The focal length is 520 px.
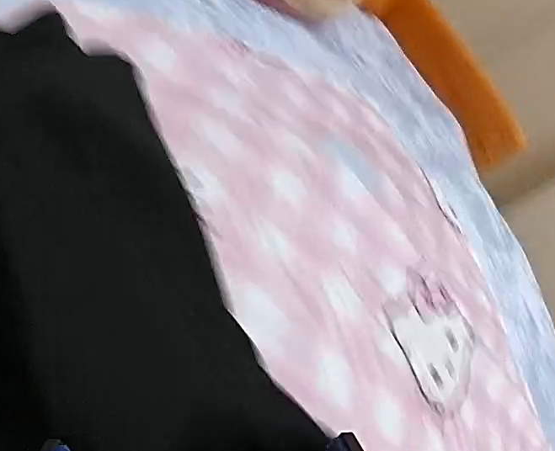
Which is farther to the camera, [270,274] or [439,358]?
[439,358]

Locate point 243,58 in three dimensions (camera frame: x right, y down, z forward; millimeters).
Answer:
(-31, -181, 539)

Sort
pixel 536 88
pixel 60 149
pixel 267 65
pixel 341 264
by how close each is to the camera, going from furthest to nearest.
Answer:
1. pixel 536 88
2. pixel 267 65
3. pixel 341 264
4. pixel 60 149

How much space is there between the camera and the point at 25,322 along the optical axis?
169 millimetres

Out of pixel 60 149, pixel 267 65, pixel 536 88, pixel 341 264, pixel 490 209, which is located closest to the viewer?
pixel 60 149

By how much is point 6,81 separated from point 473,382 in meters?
0.51

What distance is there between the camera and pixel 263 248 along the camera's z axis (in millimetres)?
358

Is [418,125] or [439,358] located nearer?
[439,358]

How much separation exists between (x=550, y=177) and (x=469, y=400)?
213.6cm

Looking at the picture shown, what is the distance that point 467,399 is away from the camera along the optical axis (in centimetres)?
48.4

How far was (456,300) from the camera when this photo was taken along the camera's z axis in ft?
1.88

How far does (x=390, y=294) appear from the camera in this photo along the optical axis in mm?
458

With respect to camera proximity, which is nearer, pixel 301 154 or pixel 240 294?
pixel 240 294

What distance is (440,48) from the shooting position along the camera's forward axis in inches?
42.97

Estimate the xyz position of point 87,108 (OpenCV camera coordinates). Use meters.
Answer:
(-0.096, -0.063, 0.251)

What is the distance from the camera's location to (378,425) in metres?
0.35

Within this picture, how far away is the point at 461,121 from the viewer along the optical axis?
1.07m

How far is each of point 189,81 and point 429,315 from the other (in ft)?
1.03

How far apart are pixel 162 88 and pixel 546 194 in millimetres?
1869

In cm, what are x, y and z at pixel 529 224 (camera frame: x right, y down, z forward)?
(101.1, -4.1, 190.2)

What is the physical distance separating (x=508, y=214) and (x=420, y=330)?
66.85 inches

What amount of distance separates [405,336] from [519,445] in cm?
27.1

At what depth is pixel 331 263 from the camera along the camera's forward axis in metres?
0.41
